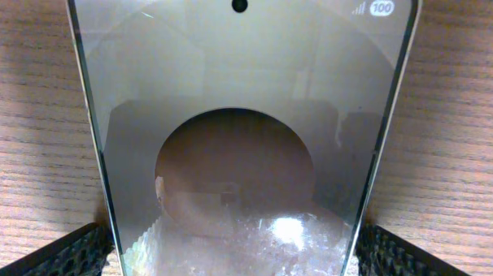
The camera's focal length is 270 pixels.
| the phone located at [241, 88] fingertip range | 0.056m |
